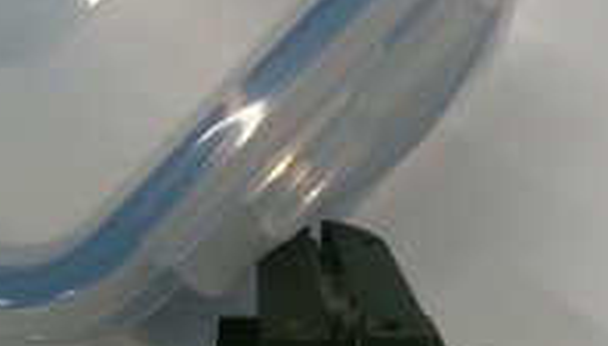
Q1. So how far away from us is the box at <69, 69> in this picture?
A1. 16.8 centimetres

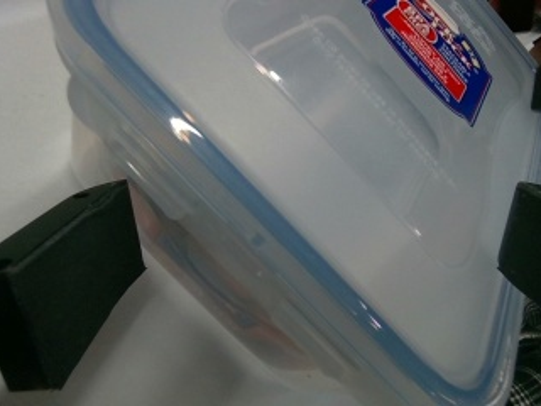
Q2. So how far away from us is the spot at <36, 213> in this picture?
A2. 11.1 centimetres

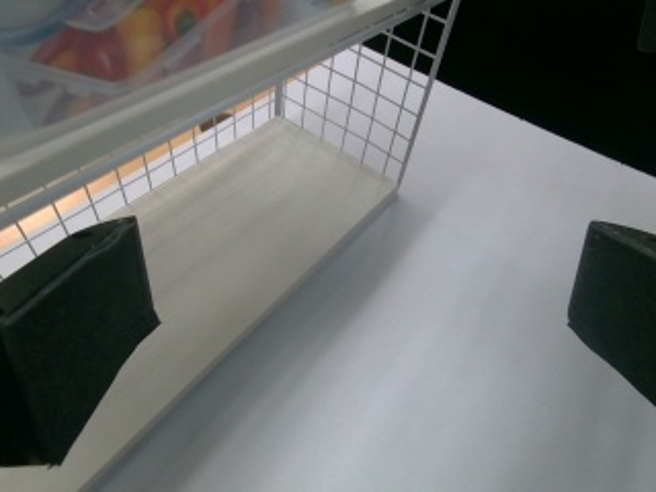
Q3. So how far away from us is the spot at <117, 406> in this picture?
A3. 26.3 centimetres

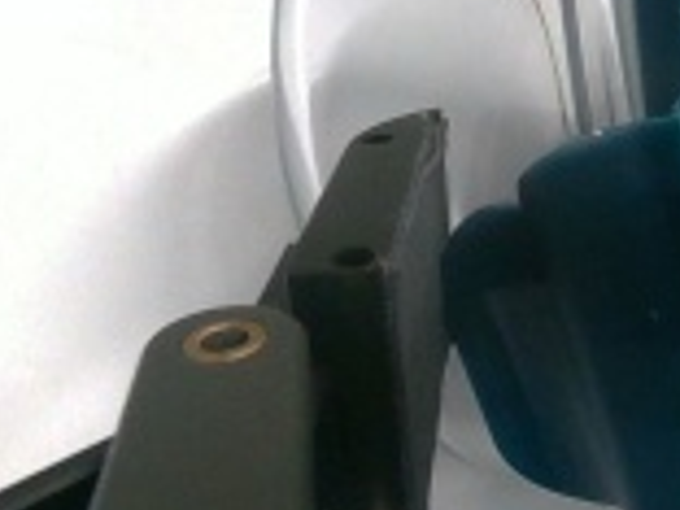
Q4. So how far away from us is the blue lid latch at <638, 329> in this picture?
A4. 9.6 centimetres

